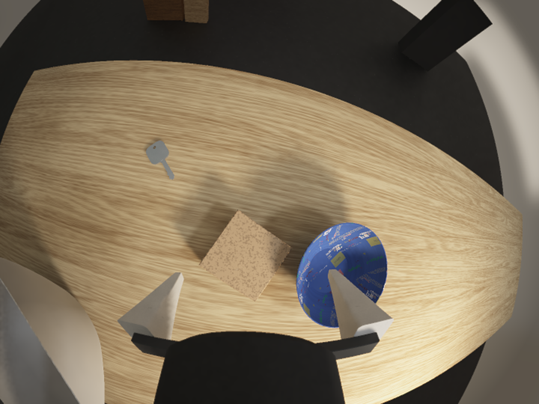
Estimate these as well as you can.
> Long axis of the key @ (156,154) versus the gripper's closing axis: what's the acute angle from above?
about 56°
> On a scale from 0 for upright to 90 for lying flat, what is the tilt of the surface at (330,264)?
about 90°
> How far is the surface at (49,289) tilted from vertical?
about 23°
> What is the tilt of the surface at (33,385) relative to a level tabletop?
about 68°
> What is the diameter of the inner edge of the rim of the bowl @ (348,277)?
about 12.0 centimetres
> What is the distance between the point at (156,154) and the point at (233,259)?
about 15.6 centimetres
